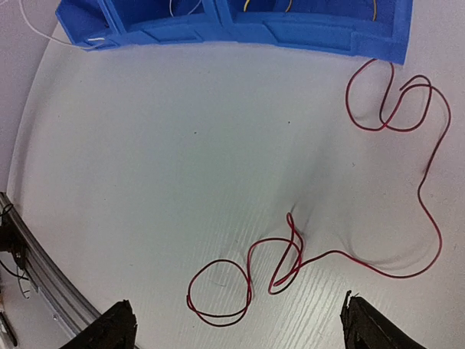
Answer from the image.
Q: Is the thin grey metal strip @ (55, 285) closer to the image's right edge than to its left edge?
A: No.
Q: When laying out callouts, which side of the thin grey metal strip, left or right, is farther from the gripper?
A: Left.
